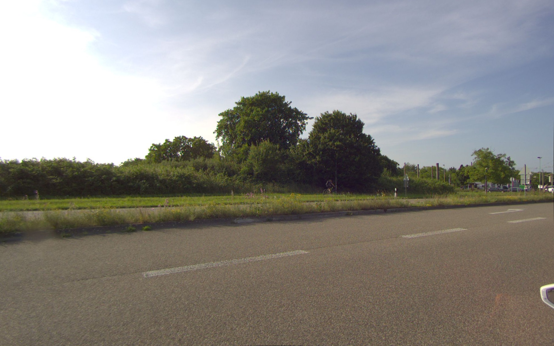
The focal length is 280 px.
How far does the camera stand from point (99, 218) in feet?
24.4

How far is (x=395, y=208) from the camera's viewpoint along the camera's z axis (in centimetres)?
1282

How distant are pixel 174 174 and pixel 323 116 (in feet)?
65.4

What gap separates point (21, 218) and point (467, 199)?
64.2 feet

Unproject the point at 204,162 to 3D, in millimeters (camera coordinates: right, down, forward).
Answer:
(-9331, -1540, 35449)

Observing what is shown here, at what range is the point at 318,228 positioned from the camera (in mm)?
7750

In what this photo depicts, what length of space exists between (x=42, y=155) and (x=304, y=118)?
36838mm

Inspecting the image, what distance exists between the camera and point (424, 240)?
6609mm

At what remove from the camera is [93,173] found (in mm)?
23446

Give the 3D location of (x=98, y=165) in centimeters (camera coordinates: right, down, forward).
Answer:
(-1514, -81, 2381)

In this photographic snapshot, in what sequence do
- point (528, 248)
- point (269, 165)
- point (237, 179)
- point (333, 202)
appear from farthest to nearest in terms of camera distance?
point (269, 165), point (237, 179), point (333, 202), point (528, 248)

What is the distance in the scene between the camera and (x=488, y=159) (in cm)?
5457

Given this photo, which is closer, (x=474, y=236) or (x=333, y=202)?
(x=474, y=236)

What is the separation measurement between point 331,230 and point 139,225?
5.11 meters

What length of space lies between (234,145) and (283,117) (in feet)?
32.2

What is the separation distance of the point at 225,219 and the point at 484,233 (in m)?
7.21

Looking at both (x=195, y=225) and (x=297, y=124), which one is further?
(x=297, y=124)

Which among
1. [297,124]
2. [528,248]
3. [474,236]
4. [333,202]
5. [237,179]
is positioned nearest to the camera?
[528,248]

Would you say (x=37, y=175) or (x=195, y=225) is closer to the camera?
(x=195, y=225)

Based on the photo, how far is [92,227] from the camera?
7.04 meters

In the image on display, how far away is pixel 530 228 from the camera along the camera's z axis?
8.36 metres

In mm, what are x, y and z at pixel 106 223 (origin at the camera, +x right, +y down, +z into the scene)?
(-4463, 1196, 7335)

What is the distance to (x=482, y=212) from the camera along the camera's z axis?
12.3 meters
